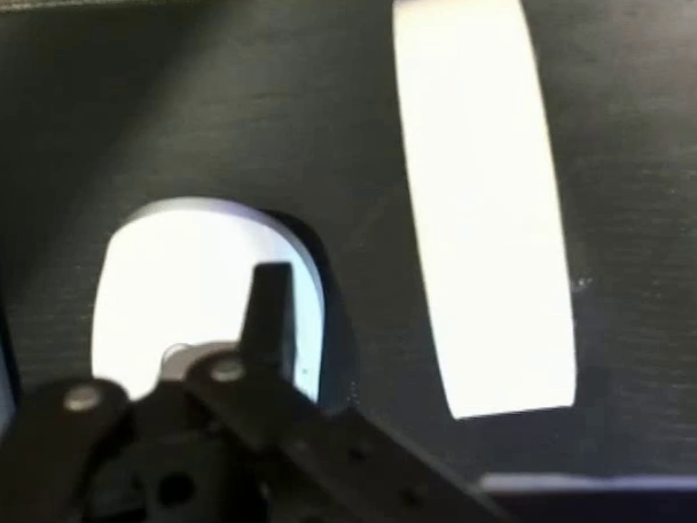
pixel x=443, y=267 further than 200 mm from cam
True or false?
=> False
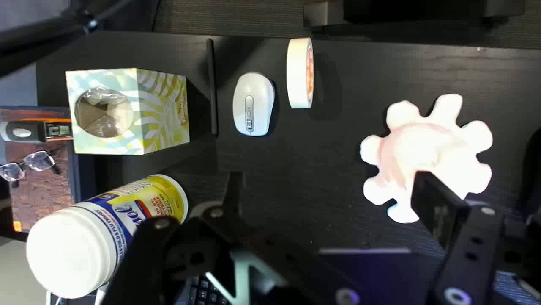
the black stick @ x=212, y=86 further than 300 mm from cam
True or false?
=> True
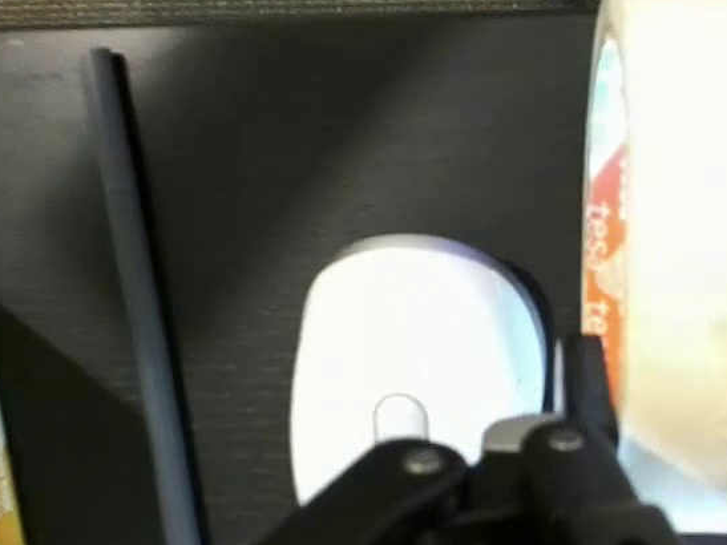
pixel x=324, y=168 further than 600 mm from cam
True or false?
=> False
